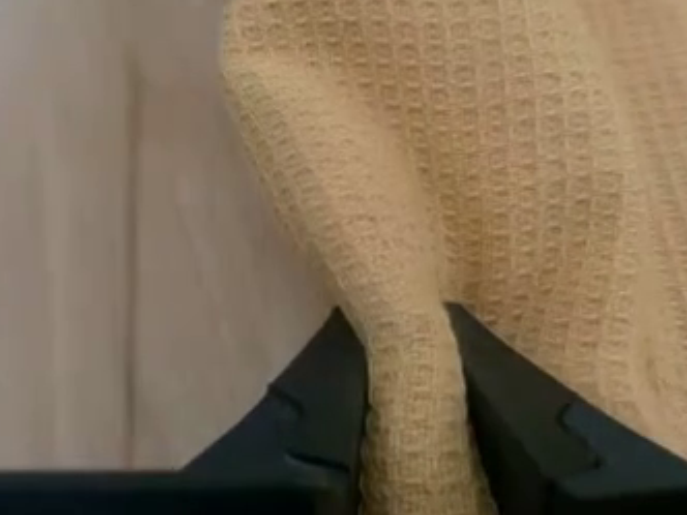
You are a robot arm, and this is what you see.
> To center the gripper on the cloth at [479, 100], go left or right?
right
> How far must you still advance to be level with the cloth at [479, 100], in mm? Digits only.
12
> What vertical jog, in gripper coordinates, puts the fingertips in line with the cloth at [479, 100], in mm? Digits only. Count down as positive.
-35
